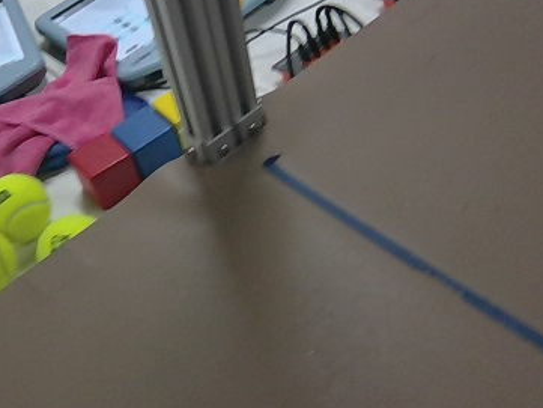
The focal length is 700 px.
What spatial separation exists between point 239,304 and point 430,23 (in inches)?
14.06

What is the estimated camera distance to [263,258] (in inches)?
19.79

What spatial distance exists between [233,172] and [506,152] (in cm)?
20.7

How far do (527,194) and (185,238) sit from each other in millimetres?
246

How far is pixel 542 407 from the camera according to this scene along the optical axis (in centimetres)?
41.4

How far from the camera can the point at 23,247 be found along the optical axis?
0.634 meters

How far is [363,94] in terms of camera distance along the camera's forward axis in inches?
24.24

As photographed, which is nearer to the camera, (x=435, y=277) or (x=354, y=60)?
(x=435, y=277)

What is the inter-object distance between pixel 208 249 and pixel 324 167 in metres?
0.116

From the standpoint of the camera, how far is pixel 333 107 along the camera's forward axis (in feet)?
1.992

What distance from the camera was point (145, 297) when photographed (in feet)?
1.599

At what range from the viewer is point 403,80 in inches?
24.54

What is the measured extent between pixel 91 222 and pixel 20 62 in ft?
1.120

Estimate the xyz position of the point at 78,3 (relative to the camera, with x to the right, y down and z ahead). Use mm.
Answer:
(-260, -272, 916)

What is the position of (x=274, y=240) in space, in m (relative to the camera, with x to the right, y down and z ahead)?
(0.002, 0.026, 0.513)

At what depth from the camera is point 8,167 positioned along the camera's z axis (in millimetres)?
701

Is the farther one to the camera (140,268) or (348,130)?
(348,130)

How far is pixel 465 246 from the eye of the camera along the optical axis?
0.495 m

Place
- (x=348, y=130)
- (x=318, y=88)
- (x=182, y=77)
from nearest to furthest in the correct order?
(x=182, y=77)
(x=348, y=130)
(x=318, y=88)

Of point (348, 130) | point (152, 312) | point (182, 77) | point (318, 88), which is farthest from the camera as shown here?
point (318, 88)

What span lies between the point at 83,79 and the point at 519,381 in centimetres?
56.6

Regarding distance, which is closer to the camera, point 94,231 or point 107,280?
point 107,280

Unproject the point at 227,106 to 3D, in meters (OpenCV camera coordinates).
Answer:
(-0.035, -0.079, 0.559)
